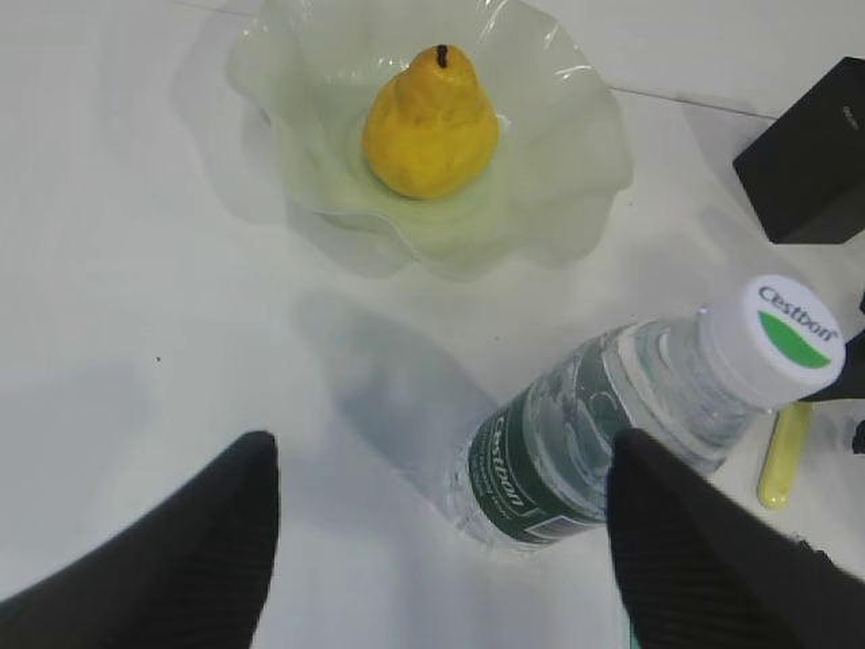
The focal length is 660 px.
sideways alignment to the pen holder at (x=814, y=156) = Right by 24.2 centimetres.
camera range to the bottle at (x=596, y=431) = 20.8 centimetres.
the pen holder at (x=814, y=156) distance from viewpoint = 43.4 centimetres.
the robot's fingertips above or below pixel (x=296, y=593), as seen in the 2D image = Above.
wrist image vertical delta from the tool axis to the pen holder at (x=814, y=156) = Up by 0.6 centimetres.
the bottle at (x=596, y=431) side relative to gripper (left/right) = Right.
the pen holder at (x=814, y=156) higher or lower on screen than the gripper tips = Higher.
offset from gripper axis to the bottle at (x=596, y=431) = Right by 4.8 centimetres, down by 3.9 centimetres.
